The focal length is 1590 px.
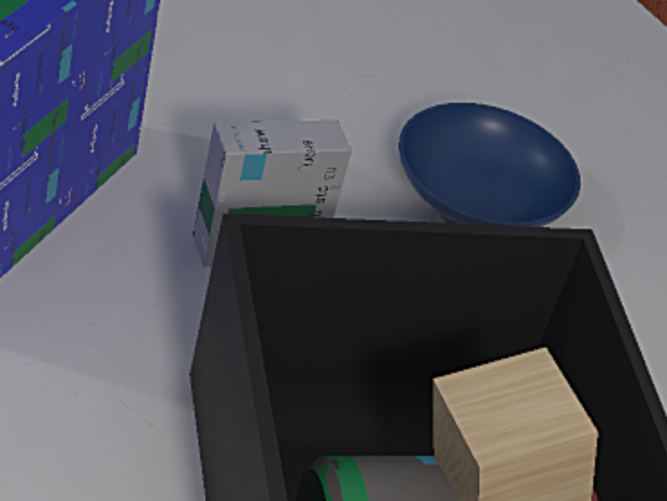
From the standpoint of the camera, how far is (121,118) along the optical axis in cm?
95.3

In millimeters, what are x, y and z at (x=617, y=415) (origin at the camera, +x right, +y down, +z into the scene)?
(142, 82, 790)

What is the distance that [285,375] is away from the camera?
87.8cm

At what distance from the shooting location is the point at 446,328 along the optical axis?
0.87 meters

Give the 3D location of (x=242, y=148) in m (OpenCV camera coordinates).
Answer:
(-0.051, -0.057, 0.887)

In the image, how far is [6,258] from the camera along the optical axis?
0.89 m

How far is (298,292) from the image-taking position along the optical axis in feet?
2.73

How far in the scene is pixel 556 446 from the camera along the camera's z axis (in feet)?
2.25

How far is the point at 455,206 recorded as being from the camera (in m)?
1.02

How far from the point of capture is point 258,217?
79.9 cm

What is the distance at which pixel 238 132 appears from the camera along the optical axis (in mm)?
897

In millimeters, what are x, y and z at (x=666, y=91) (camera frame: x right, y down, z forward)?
(247, -118, 1178)
